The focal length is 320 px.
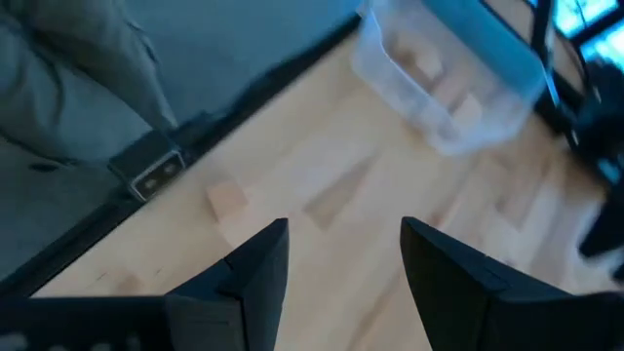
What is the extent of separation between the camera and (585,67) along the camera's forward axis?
0.519 meters

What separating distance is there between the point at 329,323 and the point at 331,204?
11.1 cm

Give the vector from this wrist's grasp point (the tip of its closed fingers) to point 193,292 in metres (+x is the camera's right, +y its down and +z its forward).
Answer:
(-0.034, 0.004, -0.050)

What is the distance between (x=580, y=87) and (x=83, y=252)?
2.273 ft

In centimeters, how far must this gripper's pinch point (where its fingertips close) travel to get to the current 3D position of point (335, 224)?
21.1

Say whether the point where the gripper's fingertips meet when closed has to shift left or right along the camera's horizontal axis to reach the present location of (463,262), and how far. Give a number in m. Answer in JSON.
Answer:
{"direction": "right", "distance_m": 0.023}

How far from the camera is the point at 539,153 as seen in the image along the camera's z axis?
436 millimetres

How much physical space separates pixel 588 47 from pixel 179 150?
26.11 inches

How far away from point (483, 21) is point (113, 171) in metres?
0.436

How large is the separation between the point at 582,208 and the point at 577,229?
36 millimetres

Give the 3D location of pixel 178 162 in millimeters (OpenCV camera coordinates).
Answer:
(-113, -11, 256)

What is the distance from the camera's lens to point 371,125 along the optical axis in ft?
1.201

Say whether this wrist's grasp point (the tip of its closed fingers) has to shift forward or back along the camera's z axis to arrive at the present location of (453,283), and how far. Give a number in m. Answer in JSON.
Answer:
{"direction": "back", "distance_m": 0.038}

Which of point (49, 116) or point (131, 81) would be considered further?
point (131, 81)

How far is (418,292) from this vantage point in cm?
9.0

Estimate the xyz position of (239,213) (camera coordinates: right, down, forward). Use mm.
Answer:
(-73, 35, 293)

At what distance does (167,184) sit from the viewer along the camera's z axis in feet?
0.888

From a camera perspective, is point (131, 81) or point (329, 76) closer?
point (329, 76)

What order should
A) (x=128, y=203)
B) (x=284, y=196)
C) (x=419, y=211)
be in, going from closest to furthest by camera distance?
1. (x=128, y=203)
2. (x=284, y=196)
3. (x=419, y=211)

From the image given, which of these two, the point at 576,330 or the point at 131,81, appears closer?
the point at 576,330

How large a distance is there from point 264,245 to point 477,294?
0.050m

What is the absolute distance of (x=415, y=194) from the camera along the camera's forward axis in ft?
1.170

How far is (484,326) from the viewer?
61 mm

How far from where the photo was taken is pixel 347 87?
0.372m

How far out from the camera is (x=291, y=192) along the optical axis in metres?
0.314

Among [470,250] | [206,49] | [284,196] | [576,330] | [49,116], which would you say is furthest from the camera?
[206,49]

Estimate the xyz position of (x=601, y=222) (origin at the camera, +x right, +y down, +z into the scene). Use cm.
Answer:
(18.6, 3.1, 20.6)
